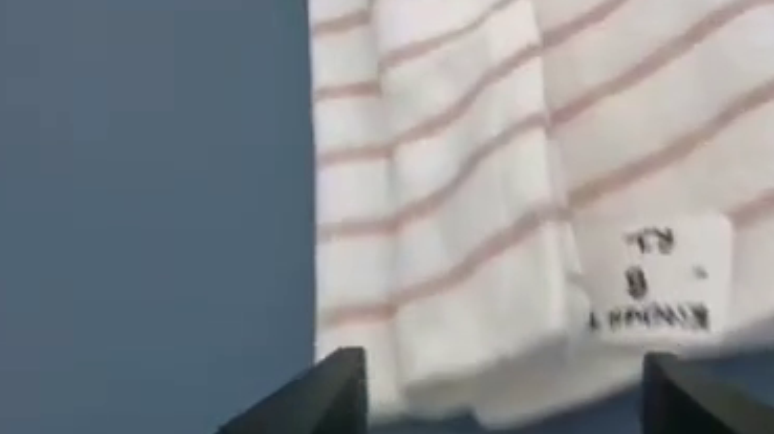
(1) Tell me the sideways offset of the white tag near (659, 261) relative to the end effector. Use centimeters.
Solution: 4.5 cm right, more or less.
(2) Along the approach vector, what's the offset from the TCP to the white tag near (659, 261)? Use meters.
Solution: Around 0.071 m forward.
